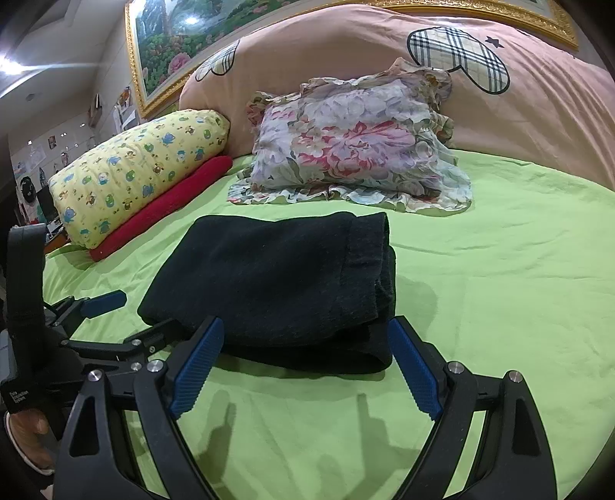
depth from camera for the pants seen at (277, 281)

17.3 cm

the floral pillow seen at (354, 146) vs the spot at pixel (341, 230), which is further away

The floral pillow seen at (354, 146)

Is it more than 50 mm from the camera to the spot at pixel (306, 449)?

Yes

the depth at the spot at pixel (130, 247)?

40.0 cm

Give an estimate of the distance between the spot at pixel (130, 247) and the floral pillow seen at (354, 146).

47.5 cm

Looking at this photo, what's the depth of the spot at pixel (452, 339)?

15.6 cm

